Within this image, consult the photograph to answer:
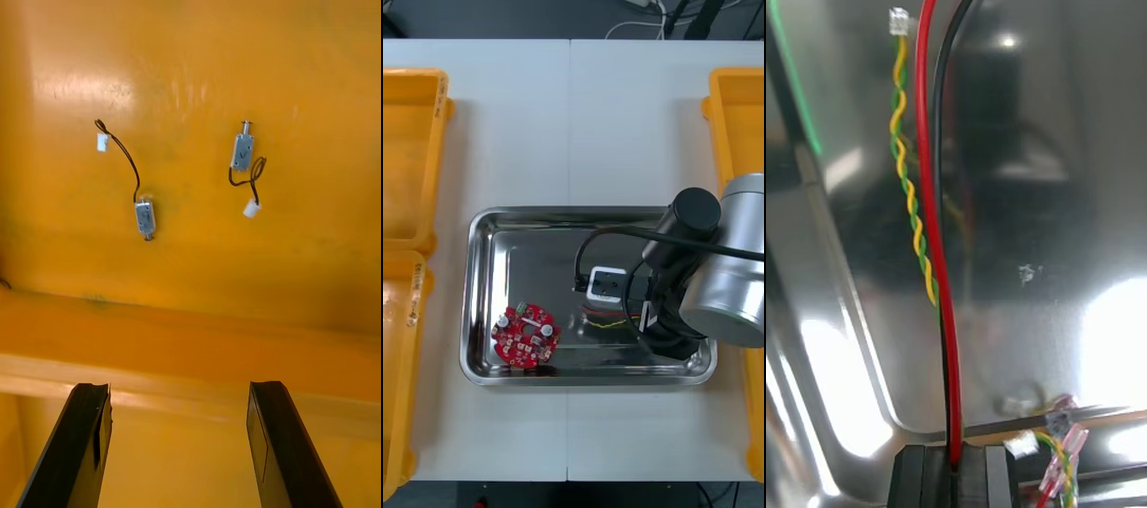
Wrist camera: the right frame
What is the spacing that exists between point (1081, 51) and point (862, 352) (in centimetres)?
10.6

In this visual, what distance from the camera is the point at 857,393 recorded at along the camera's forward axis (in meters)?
0.160

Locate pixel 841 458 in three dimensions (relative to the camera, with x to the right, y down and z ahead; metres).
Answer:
(-0.038, 0.067, 0.170)

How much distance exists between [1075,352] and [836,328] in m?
0.072

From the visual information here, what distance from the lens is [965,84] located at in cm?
12.5

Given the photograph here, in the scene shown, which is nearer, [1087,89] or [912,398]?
[1087,89]

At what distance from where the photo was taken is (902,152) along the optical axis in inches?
5.16

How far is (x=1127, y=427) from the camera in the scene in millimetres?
159

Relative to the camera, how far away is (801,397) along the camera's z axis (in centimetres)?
16.0

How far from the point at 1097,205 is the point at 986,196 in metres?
0.030

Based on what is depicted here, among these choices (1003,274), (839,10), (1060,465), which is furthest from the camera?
(1060,465)

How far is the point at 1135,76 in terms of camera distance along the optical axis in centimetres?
12.2

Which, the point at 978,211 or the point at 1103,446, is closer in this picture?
the point at 978,211

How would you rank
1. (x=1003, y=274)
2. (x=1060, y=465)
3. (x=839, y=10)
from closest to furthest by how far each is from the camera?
1. (x=839, y=10)
2. (x=1003, y=274)
3. (x=1060, y=465)

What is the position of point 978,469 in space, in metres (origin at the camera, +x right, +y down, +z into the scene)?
(0.004, 0.043, 0.103)

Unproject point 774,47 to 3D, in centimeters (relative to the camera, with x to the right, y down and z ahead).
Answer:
(-4.7, -5.3, 12.4)

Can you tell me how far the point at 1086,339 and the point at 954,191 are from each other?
0.059m

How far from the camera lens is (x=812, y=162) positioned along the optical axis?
13.4 centimetres

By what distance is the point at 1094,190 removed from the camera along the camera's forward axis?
0.133 m

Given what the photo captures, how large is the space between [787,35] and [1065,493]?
159mm

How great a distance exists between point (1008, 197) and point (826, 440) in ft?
0.327

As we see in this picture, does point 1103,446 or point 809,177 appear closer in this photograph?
point 809,177

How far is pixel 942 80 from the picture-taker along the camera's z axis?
0.407 ft
